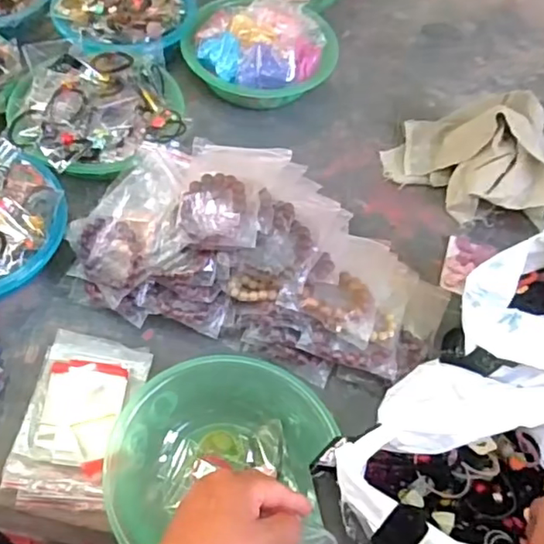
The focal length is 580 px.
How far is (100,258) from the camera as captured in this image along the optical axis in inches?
26.95

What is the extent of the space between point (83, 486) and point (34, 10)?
0.760m

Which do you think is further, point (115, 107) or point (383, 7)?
point (383, 7)

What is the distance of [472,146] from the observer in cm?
89.0

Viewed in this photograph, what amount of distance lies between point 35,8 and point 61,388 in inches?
25.79

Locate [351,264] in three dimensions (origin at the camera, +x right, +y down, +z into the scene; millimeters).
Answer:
(97, -9, 734)

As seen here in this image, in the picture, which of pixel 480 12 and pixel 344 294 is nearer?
pixel 344 294

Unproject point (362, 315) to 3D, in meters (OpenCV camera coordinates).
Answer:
(0.100, 0.050, 0.667)

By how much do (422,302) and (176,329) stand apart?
30.8 centimetres

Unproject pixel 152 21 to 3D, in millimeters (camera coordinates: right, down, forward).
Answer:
(-181, -376, 883)

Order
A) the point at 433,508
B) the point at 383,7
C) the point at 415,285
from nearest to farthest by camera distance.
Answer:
the point at 433,508
the point at 415,285
the point at 383,7

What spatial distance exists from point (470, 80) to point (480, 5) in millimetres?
233

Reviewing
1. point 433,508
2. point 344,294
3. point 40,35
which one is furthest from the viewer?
point 40,35

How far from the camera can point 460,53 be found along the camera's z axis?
3.549ft

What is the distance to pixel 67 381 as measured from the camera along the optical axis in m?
0.634

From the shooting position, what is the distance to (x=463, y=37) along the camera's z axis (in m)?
1.114

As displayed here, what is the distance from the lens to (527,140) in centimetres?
85.9

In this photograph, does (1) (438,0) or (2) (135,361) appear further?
(1) (438,0)

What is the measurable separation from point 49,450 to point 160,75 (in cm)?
53.8

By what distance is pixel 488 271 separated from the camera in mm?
666

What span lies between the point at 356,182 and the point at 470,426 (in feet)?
1.463

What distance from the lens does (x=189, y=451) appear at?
62.9cm

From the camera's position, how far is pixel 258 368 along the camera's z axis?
0.637 meters
